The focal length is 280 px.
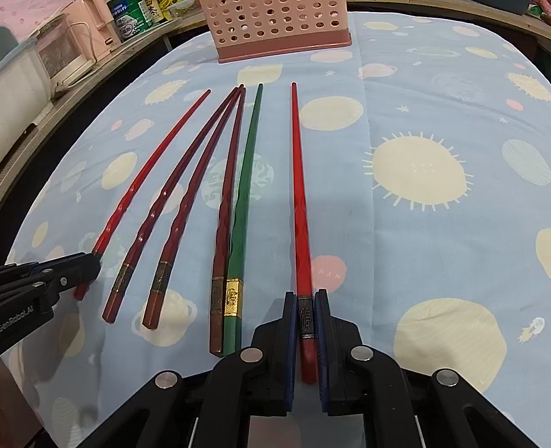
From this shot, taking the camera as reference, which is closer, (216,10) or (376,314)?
(376,314)

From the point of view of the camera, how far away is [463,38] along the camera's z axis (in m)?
0.275

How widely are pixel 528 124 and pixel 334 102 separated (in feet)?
0.597

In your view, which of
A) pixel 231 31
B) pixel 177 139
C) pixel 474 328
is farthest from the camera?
pixel 231 31

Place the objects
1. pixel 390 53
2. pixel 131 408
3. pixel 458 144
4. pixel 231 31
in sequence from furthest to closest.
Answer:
pixel 231 31, pixel 390 53, pixel 458 144, pixel 131 408

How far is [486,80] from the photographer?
200mm

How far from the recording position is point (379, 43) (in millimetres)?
280

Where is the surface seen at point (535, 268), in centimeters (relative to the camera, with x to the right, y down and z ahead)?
(13.9, 2.3, 9.8)

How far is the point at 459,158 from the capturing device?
0.497ft

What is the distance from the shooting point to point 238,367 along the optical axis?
0.230ft

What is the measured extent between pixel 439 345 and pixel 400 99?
0.630 feet

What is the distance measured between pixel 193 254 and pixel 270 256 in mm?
48

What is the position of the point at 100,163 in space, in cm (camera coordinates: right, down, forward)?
(-19.8, -6.9, 26.1)

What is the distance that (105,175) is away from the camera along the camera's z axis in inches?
9.49

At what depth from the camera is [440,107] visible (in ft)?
0.605

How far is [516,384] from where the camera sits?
0.072 metres

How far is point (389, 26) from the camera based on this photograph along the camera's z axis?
325 mm

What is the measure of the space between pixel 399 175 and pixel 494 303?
0.307ft

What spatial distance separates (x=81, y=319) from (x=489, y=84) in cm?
41.8

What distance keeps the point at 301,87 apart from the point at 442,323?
0.741ft

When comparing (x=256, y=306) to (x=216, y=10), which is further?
(x=216, y=10)

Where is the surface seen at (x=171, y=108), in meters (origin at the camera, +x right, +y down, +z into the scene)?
(-0.121, -0.130, 0.279)
